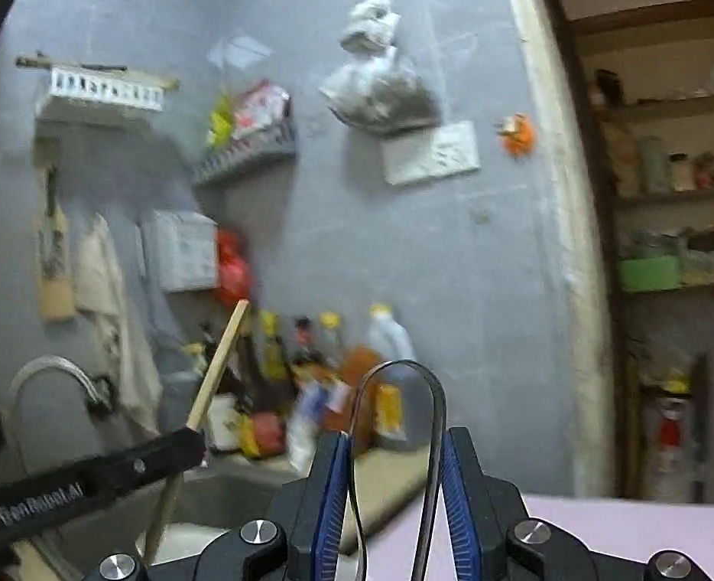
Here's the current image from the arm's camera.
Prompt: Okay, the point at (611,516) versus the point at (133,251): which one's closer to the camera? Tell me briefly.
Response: Looks like the point at (611,516).

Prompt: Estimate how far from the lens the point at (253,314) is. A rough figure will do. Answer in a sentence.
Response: It's roughly 1.08 m from the lens.

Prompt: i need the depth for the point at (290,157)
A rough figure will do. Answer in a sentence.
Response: It's about 0.99 m away.

